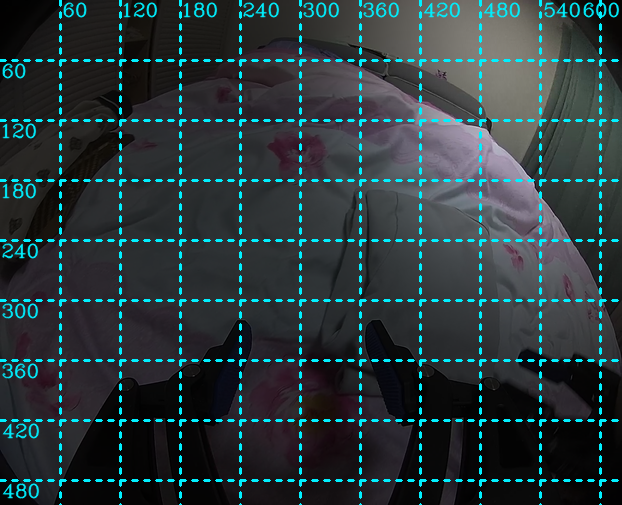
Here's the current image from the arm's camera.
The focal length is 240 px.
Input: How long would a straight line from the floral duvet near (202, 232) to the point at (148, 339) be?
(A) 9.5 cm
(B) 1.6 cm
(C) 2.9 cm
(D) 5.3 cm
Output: (A)
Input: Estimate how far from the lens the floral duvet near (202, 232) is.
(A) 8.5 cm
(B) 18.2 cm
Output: (B)
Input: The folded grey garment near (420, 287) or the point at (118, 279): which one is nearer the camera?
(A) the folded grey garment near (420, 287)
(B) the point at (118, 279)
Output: (B)
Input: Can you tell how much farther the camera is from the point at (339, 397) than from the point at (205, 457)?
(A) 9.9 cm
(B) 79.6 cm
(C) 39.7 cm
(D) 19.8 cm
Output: (A)
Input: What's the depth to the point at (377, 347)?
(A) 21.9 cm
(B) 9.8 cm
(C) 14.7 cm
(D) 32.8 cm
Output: (B)
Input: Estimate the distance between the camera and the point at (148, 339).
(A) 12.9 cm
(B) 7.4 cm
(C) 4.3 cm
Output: (A)
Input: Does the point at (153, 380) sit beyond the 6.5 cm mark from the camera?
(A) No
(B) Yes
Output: (B)
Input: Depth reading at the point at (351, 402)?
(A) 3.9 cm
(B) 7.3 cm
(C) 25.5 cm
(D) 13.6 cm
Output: (D)
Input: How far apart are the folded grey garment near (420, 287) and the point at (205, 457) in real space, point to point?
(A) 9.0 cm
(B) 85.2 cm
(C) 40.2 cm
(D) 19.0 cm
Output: (D)
